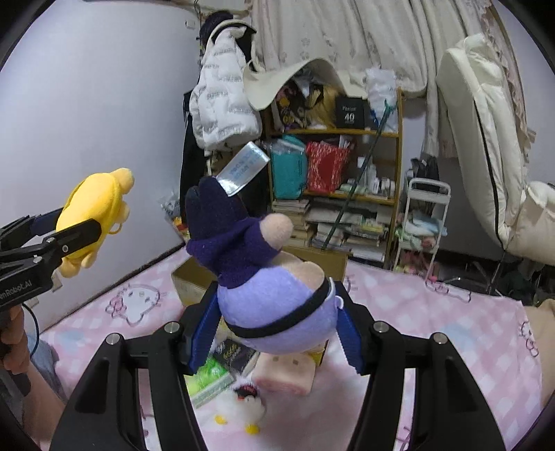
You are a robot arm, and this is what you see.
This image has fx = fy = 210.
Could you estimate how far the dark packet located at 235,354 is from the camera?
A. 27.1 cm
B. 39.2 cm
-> A. 27.1 cm
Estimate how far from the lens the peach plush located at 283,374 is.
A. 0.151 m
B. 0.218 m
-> B. 0.218 m
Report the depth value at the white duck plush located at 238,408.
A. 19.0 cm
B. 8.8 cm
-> A. 19.0 cm
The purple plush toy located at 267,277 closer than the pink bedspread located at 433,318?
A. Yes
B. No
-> A. Yes
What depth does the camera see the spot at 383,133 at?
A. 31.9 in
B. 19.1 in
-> A. 31.9 in
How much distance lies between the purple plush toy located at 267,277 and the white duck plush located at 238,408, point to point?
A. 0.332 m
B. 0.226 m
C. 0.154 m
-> B. 0.226 m
